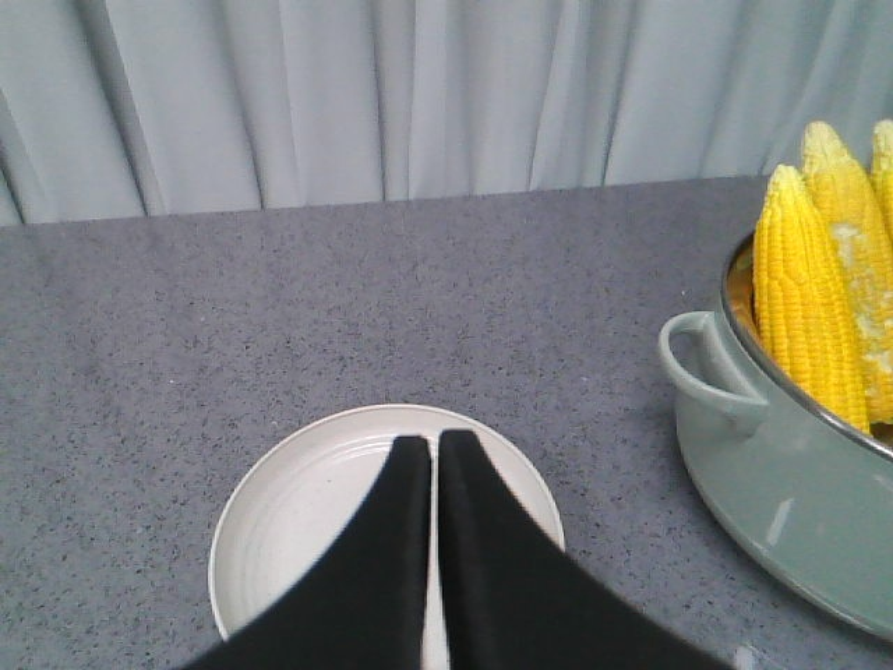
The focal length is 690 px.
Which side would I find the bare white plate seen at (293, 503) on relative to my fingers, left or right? left
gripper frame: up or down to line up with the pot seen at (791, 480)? down
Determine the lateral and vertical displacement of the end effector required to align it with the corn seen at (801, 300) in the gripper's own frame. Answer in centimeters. right: 20.0 and down: 6.2
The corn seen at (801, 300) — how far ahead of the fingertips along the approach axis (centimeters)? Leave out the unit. 24.0
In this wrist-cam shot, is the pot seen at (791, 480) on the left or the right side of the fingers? right
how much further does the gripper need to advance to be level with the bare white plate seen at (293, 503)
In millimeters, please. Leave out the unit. 252
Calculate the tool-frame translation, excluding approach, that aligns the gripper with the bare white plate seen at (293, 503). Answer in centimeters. left: 8.0 and down: 19.8
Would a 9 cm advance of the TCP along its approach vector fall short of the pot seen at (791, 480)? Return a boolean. True
